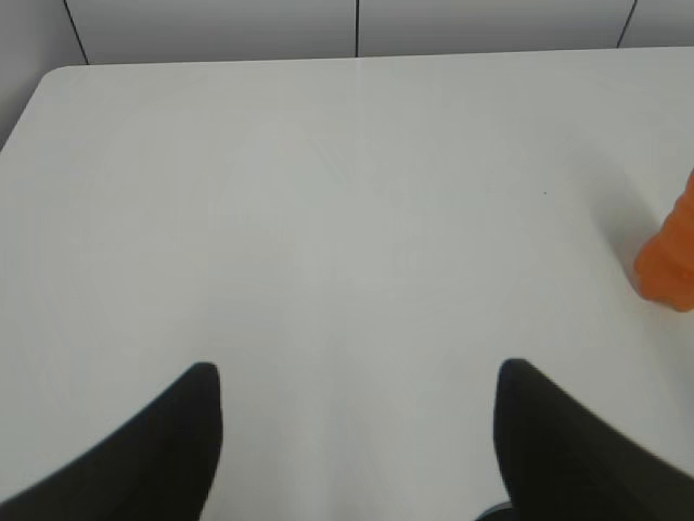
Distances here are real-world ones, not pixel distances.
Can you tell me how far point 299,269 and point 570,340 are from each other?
20.2 centimetres

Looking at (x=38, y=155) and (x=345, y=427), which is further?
(x=38, y=155)

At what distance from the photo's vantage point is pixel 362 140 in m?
0.528

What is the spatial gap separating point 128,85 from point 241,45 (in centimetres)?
16.0

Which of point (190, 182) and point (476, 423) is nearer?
point (476, 423)

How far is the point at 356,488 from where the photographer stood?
11.92 inches

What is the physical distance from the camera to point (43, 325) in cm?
37.0

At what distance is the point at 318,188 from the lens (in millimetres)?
477

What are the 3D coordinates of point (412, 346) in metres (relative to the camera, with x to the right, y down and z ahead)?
(0.043, 0.070, 0.366)

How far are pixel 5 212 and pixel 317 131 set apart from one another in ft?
0.921

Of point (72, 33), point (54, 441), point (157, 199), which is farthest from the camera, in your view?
point (72, 33)

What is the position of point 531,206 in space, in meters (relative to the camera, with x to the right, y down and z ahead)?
(0.159, -0.034, 0.468)

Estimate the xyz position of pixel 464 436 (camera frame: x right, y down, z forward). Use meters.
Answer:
(0.069, 0.116, 0.325)

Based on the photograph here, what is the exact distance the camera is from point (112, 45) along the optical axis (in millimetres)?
665

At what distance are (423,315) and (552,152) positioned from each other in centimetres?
24.5

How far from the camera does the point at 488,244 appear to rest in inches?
17.08

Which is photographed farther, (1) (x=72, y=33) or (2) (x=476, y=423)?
(1) (x=72, y=33)

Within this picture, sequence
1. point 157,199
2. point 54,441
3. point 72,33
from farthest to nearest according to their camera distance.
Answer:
point 72,33, point 157,199, point 54,441

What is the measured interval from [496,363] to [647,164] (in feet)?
0.945

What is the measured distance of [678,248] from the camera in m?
0.362

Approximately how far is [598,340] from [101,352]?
1.113 feet

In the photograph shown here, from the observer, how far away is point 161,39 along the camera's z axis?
0.665m

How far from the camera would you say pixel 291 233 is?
1.432 ft
